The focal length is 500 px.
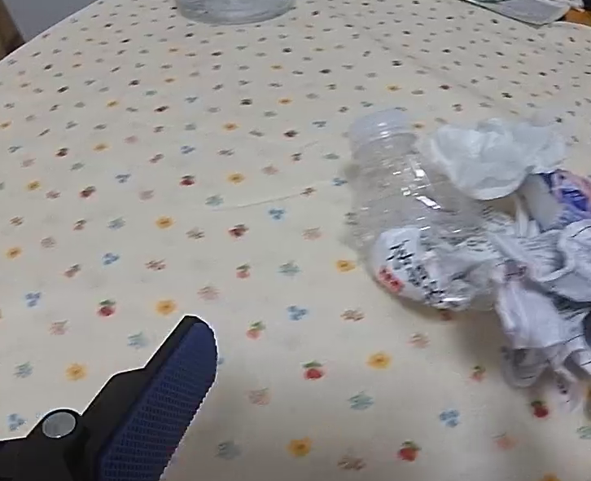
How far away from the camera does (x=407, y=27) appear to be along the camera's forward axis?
43.0cm

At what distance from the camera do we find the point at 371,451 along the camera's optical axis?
0.161m

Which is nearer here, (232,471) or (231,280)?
(232,471)

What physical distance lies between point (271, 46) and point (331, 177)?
17.0cm

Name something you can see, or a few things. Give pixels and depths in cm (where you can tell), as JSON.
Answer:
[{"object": "crushed clear bottle", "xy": [406, 220]}, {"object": "dotted tablecloth", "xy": [86, 227], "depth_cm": 23.2}]

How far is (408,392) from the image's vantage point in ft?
0.581

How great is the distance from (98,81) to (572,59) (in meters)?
0.430

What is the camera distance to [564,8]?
0.532 meters

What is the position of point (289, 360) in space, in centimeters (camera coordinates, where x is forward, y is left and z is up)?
(18.8, 0.4, -4.5)

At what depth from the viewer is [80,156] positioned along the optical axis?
27.0cm

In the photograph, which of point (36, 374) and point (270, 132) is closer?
point (36, 374)

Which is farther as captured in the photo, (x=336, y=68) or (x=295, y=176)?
(x=336, y=68)

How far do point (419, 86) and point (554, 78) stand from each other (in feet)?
0.472

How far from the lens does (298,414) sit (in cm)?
17.1

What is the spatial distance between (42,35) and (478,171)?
1.294 ft

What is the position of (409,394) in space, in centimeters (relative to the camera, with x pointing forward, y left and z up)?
(17.7, -4.0, -5.8)

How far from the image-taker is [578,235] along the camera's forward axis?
0.505ft

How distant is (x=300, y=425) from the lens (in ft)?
0.551
